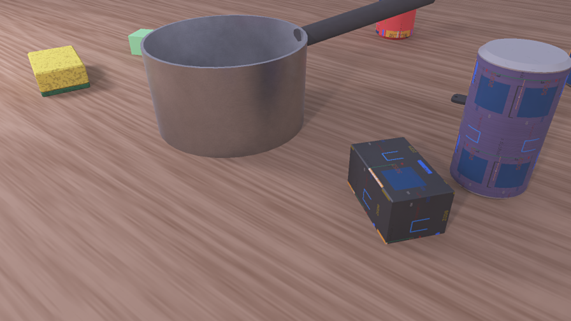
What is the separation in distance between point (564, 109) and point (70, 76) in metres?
0.608

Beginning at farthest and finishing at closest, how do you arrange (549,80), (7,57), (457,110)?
(7,57)
(457,110)
(549,80)

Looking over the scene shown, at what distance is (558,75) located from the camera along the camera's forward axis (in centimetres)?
31.3

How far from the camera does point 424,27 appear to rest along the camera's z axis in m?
0.792

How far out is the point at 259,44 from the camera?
1.749 feet

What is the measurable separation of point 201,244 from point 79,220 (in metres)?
0.109

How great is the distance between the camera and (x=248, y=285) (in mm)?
302

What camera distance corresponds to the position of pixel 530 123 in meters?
0.333

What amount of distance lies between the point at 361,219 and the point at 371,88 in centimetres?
26.2

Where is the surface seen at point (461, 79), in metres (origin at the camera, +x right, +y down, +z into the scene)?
(0.239, -0.110, 0.595)

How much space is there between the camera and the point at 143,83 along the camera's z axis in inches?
23.24

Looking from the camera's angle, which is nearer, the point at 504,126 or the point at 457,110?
the point at 504,126

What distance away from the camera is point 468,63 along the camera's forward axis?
643 millimetres

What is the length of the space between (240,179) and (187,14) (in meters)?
0.582

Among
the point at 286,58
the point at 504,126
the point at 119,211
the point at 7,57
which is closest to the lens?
the point at 504,126

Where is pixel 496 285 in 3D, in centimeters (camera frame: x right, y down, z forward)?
(14.5, 8.5, 30.1)

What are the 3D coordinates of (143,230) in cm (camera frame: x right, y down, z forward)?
(-11.3, 5.6, 34.9)

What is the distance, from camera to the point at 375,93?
22.04 inches

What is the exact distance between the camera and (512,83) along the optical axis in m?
0.320

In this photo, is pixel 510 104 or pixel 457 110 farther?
pixel 457 110

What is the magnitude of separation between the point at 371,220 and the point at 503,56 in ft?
0.519

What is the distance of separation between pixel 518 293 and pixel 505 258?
0.033m
